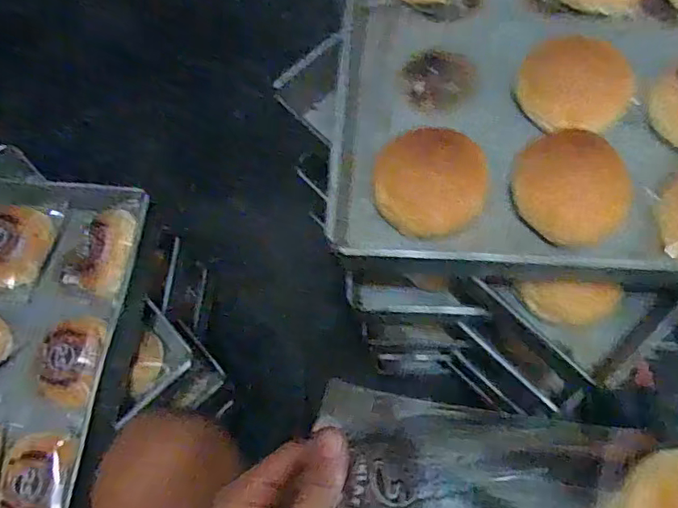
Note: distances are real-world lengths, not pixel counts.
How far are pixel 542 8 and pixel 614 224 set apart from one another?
0.775 ft

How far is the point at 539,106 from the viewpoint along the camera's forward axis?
1.621 feet

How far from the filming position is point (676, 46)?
539mm

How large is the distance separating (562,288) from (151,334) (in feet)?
1.561

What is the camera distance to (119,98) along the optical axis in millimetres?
1169

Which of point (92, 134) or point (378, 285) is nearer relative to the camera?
point (378, 285)

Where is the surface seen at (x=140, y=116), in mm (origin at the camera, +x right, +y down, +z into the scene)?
(-392, -273, 1180)

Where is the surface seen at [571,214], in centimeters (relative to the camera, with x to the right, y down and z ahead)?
(19.5, -3.2, 44.8)

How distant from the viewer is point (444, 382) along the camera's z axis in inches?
27.83

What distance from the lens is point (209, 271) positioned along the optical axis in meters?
0.908

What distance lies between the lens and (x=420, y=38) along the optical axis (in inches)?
22.00

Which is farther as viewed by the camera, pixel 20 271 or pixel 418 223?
pixel 20 271

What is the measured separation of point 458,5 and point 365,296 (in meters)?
0.303

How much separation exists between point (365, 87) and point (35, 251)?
0.438m

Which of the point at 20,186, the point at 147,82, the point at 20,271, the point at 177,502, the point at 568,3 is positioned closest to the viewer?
the point at 177,502

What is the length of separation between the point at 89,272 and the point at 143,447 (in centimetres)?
30.1

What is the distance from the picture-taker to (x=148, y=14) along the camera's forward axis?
115.4 centimetres

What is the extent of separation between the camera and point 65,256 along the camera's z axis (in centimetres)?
70.4

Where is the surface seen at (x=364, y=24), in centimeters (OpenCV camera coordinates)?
(2.8, -22.5, 56.3)

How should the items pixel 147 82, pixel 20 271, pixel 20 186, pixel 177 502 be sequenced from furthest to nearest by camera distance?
1. pixel 147 82
2. pixel 20 186
3. pixel 20 271
4. pixel 177 502

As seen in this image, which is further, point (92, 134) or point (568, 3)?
point (92, 134)

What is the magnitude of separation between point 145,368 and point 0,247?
0.213 m

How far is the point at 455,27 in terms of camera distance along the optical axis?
1.831 feet
